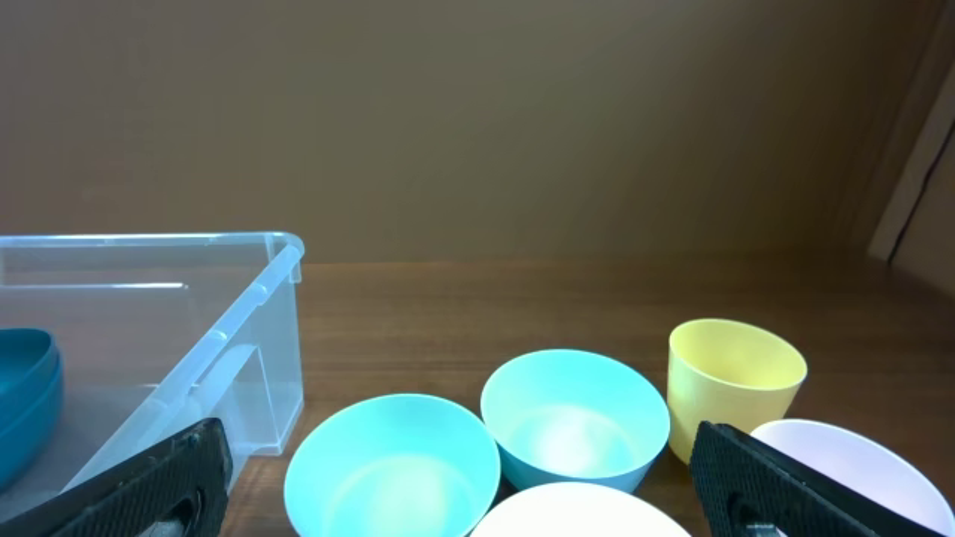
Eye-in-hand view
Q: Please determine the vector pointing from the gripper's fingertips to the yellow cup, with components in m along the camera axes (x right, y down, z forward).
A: (0.186, 0.036, 0.243)
